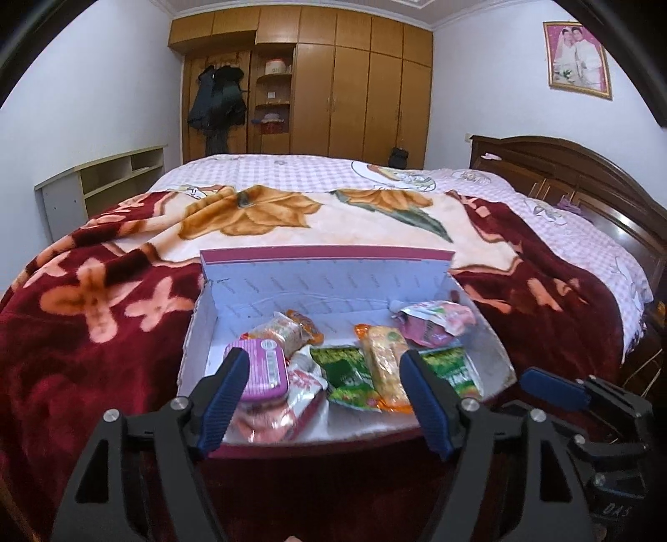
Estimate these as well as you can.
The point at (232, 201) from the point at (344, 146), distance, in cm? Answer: Approx. 241.5 cm.
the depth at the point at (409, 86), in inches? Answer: Approx. 85.0 in.
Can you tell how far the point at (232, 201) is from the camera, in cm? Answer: Approx. 57.9 cm.
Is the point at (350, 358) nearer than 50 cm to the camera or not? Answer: Yes.
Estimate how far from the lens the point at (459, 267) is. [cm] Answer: Approx. 45.1 cm.
